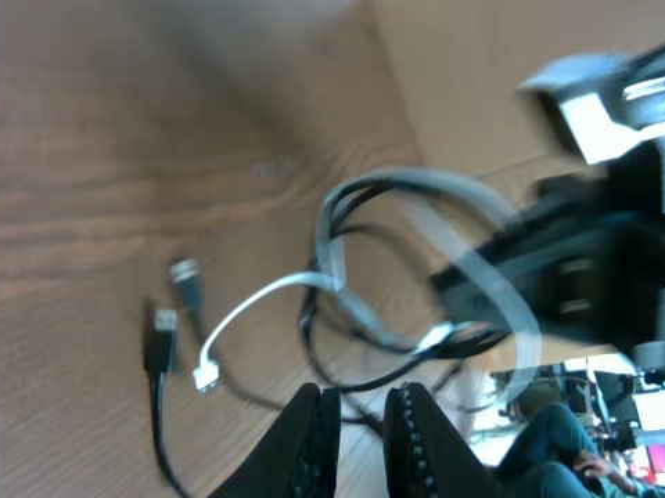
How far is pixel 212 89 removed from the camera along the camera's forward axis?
420mm

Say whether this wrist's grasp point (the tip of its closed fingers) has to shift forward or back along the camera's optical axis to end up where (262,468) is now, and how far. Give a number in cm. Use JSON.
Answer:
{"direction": "back", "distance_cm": 3.3}

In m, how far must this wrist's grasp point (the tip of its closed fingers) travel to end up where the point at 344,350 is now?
0.41

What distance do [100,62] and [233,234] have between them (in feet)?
0.52

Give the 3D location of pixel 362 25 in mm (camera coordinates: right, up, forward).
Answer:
(55, 407, 815)

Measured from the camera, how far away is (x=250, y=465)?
63 millimetres

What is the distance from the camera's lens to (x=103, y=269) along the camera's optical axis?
0.29 meters

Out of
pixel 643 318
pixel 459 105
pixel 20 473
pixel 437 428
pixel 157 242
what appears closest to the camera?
pixel 437 428

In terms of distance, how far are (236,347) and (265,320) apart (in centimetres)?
4.5

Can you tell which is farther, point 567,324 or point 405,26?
point 405,26

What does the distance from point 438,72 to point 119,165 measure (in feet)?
2.28

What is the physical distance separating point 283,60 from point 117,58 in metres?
0.24

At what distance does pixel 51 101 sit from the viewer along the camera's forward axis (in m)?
0.29

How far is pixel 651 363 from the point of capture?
0.18m

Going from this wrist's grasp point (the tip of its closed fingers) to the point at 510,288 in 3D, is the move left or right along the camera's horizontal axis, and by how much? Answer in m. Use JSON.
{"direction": "right", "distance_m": 0.076}

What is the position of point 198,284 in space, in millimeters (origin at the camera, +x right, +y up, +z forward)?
(-101, -27, 349)

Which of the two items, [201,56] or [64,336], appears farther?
[201,56]

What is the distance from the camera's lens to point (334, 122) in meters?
0.62

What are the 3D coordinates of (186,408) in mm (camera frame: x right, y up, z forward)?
(-99, -109, 312)

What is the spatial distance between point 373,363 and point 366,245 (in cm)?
15.4

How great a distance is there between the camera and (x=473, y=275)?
200 mm

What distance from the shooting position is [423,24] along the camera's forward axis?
83.7 centimetres

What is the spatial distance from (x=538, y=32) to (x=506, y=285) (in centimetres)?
73.6

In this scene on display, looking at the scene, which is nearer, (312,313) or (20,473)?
(20,473)

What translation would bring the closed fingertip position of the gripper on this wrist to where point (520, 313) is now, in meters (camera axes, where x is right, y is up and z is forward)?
(0.081, 0.004, 0.108)

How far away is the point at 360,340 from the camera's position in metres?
0.53

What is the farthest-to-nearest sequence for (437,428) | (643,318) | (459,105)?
(459,105) > (643,318) > (437,428)
